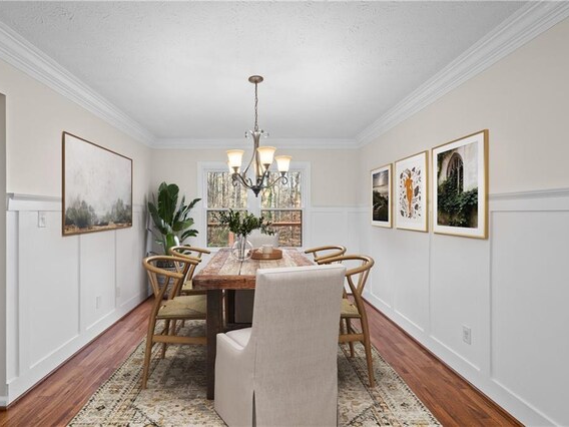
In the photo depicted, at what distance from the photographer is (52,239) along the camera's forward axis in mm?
2845

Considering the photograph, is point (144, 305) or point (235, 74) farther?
point (144, 305)

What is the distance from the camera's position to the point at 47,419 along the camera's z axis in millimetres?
2191

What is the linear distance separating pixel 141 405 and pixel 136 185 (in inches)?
124

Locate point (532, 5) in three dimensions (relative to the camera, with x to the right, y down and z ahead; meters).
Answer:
(1.35, -1.13, 2.01)

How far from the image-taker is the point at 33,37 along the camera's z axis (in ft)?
7.68

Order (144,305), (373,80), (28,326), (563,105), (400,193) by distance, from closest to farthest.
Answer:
(563,105), (28,326), (373,80), (400,193), (144,305)

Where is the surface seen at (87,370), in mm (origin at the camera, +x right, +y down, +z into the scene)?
(-1581, 1259, 2865)

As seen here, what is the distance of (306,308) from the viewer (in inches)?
74.8

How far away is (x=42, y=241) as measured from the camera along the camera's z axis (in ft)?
8.89

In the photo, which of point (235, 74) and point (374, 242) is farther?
point (374, 242)

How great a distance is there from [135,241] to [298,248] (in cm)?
241

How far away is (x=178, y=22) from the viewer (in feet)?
7.03

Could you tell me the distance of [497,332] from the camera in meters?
2.41

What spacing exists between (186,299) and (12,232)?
1.30 metres

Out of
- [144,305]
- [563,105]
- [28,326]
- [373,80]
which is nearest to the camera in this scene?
[563,105]

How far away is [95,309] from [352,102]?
11.0 feet

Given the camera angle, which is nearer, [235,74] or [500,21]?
[500,21]

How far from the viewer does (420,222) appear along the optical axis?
11.4 feet

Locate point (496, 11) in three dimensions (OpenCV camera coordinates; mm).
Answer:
(1203, -1147, 2086)

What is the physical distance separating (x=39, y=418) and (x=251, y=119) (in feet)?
11.4

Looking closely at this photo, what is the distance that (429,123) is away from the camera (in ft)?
10.9

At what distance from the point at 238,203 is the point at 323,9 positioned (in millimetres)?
3945
